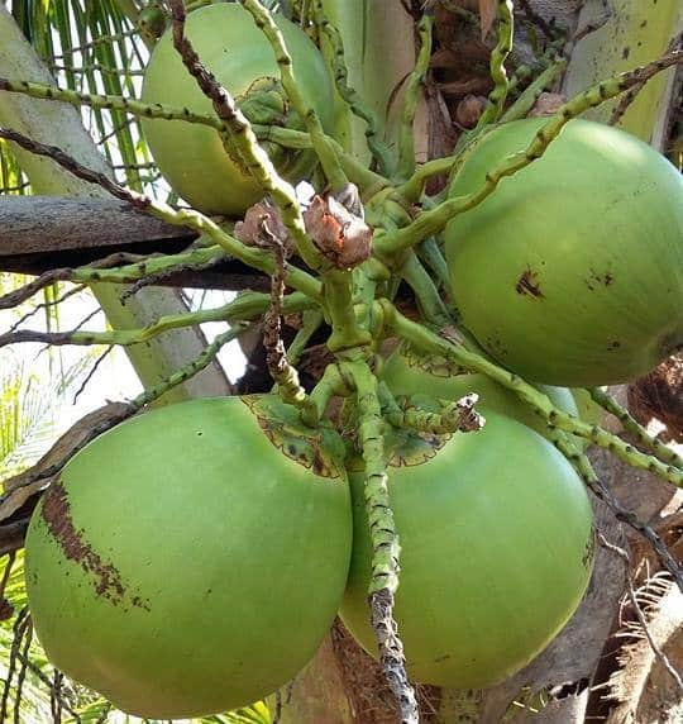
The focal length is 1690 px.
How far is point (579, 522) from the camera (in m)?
1.09
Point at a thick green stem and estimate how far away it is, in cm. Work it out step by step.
Position in the image: (516, 160)
Edge pixels: (380, 256), (678, 51)
Apparent size = √((678 - 380)² + (256 - 51)²) = 362 px
True size ≈ 22.2 cm
Distance from the camera = focal length × true size / apparent size = 1690 × 22.2 / 362 = 103.6 cm
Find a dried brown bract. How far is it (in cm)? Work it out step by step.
Position in the image: (338, 232)
Edge pixels: (311, 201), (363, 261)
Apparent size = √((363 - 311)² + (261 - 201)²) = 79 px
True size ≈ 4.4 cm
Distance from the camera = focal length × true size / apparent size = 1690 × 4.4 / 79 = 94.1 cm
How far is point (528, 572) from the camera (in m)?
1.06
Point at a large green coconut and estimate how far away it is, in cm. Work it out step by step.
Position in the image: (191, 557)
Edge pixels: (57, 666), (333, 438)
Apparent size = √((333 - 57)² + (666 - 438)²) = 358 px
True size ≈ 21.6 cm
Distance from the camera = focal length × true size / apparent size = 1690 × 21.6 / 358 = 102.0 cm
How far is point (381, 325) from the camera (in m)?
1.14
